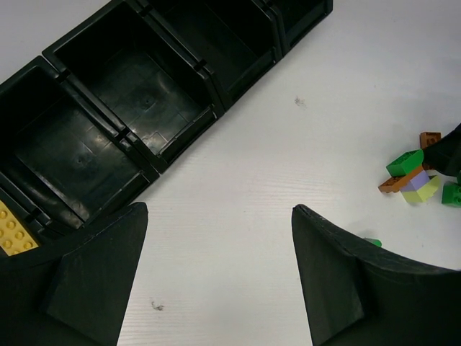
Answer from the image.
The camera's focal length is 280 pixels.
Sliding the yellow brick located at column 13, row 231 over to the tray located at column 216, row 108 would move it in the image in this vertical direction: up.
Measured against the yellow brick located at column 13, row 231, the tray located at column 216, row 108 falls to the right in the image.
